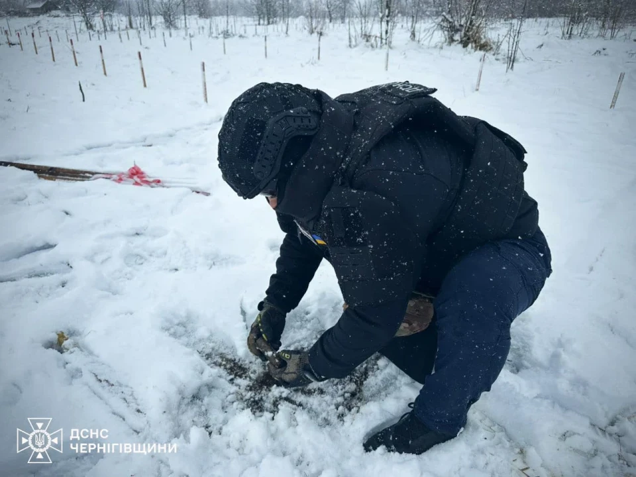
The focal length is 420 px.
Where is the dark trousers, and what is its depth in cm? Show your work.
Location: (472, 327)
Endpoints: (418, 417), (539, 230)
Size in pixels = √((539 - 418)² + (417 - 230)²) = 223 px
Real size ≈ 55.4 cm
Distance from the camera = focal length · real size / size in pixels = 420 · 55.4 / 223 = 104.3 cm
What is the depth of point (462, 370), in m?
1.01
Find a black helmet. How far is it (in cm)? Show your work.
Location: (264, 134)
Endpoints: (229, 185), (297, 85)
Size in pixels = √((297 - 229)² + (185 - 85)²) = 121 px
Real size ≈ 26.8 cm
Distance from the camera = focal length · real size / size in pixels = 420 · 26.8 / 121 = 93.0 cm
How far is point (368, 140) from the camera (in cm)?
92.7
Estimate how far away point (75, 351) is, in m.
1.33
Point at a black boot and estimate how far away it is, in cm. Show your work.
Location: (407, 436)
Endpoints: (366, 440), (454, 435)
Size in pixels = √((454 - 366)² + (440 - 435)²) = 88 px
Real size ≈ 23.4 cm
Distance from the camera = focal length · real size / size in pixels = 420 · 23.4 / 88 = 111.7 cm
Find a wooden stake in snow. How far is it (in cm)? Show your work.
Location: (204, 81)
Endpoints: (202, 61), (206, 103)
Size in pixels = √((206 - 202)² + (103 - 61)²) = 42 px
Real size ≈ 47.0 cm
Distance from the camera = focal length · real size / size in pixels = 420 · 47.0 / 42 = 470.0 cm
